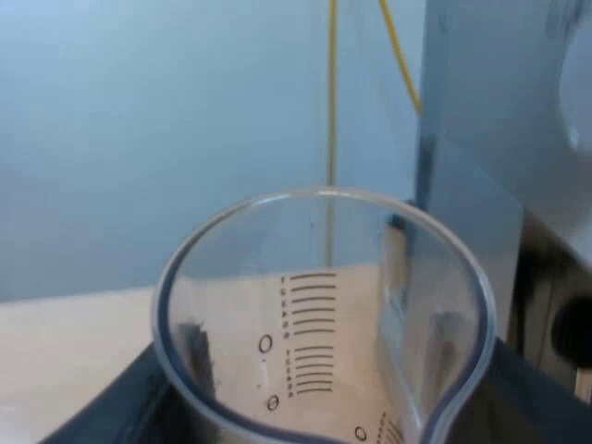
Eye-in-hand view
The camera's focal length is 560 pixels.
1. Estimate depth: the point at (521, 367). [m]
0.091 m.
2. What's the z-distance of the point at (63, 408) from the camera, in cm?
42.8 cm.
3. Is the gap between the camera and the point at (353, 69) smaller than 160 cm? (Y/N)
Y.
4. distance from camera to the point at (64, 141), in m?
0.813 m.
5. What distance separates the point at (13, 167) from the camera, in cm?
81.6 cm.
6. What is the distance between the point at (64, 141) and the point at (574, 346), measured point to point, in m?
0.763 m.
